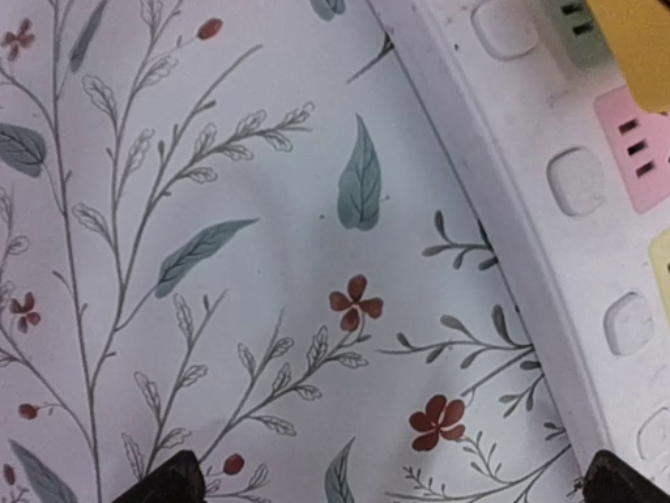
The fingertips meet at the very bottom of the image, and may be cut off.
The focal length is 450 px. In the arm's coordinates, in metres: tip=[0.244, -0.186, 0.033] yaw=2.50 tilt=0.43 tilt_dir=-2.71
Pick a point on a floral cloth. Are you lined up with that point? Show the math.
Floral cloth: at (240, 275)
Spot straight below the gripper: (370, 423)
Gap right in the image ≈ -0.036 m
Gap up in the image ≈ 0.044 m
Image right, in the arm's axes = (cos(yaw), sin(yaw)) = (cos(2.50), sin(2.50)) = (-0.801, 0.598)
Image up, in the arm's axes = (-sin(yaw), cos(yaw)) = (-0.598, -0.801)
Move = gap right · image right + gap up · image up = -0.036 · (-0.801, 0.598) + 0.044 · (-0.598, -0.801) = (0.003, -0.057) m
New position = tip + move = (0.244, -0.186) + (0.003, -0.057) = (0.247, -0.243) m
Distance to move = √(0.003² + (-0.057)²) = 0.057 m
Lined up (within 0.02 m)? 0.057 ≥ 0.02, so no
